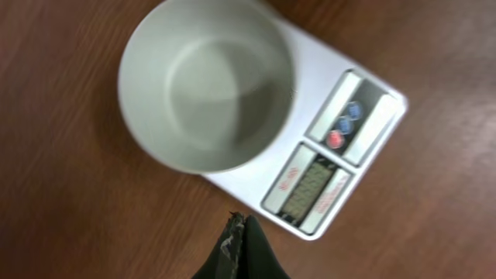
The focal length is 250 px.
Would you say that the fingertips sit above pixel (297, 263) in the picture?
Yes

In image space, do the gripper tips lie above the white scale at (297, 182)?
No

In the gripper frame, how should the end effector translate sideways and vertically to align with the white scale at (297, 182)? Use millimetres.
43 millimetres to the right, 59 millimetres down

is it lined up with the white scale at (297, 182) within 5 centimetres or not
No

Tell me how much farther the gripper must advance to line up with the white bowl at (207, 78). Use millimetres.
Approximately 138 millimetres

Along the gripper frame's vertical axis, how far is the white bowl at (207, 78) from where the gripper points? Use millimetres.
26 millimetres up

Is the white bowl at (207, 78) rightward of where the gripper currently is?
No

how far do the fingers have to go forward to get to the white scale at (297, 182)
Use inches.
Approximately 4.4 inches

